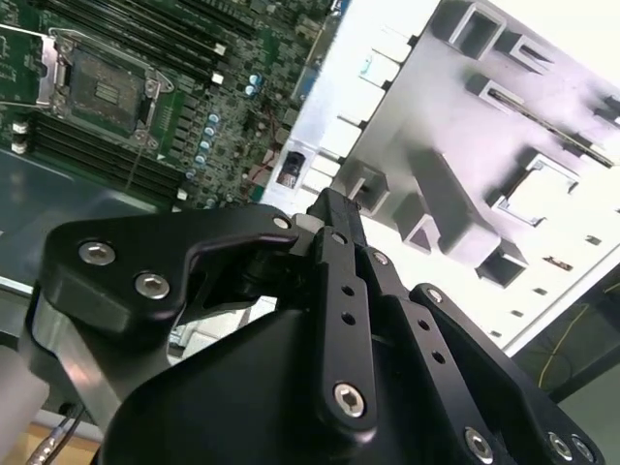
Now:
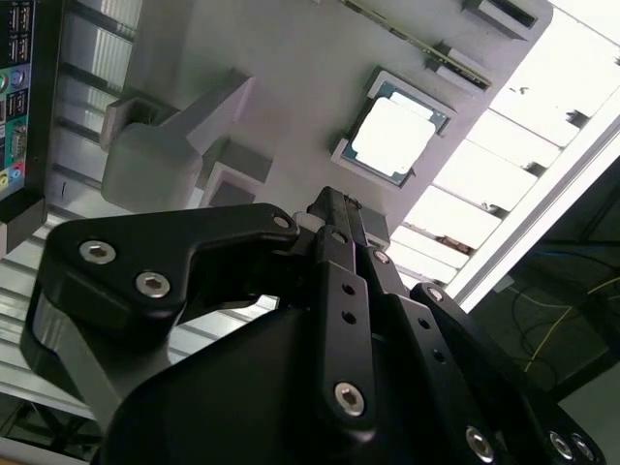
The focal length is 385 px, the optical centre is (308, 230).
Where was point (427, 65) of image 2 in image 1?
[566, 148]
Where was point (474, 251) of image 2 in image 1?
[571, 268]
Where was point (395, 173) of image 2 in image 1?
[534, 218]
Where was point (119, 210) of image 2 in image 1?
hidden
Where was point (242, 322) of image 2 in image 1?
hidden
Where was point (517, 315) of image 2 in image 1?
hidden
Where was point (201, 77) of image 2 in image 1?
[407, 153]
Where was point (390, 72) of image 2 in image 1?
[543, 153]
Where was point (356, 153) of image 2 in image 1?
[508, 205]
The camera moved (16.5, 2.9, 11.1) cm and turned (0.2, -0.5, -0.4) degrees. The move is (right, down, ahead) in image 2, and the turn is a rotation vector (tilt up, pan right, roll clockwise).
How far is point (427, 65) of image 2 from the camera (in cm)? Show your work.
Same point in image 1: (566, 148)
Lens distortion: small
Without the rotation = (566, 148) rotated by (-0.2, 0.5, 0.4) degrees = (571, 151)
Shift in x = 571 − 427 = 144 px
Pixels from centre = 571 − 308 = 263 px
Depth = (focal length × move right − pixels from centre × move ahead) / shift = (385 × 16.5 − 263 × 11.1) / 144 = (6352.5 − 2919.3) / 144 = 3433.2 / 144 = 23.8 cm
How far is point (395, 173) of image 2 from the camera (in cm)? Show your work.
Same point in image 1: (534, 218)
Lens distortion: small
Without the rotation = (534, 218) rotated by (-0.2, 0.5, 0.4) degrees = (539, 221)
Shift in x = 539 − 395 = 144 px
Pixels from centre = 539 − 308 = 231 px
Depth = (focal length × move right − pixels from centre × move ahead) / shift = (385 × 16.5 − 231 × 11.1) / 144 = (6352.5 − 2564.1) / 144 = 3788.4 / 144 = 26.3 cm
